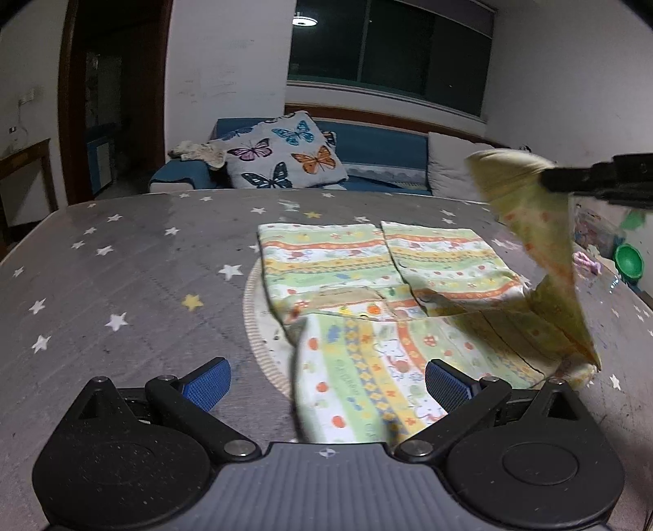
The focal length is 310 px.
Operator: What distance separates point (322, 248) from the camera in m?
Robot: 0.37 metres
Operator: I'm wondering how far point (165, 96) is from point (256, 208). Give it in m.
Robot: 1.68 metres
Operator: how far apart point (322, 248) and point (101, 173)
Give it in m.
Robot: 3.13 metres
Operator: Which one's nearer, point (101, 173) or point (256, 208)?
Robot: point (256, 208)
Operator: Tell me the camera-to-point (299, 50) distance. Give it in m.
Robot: 1.93 metres
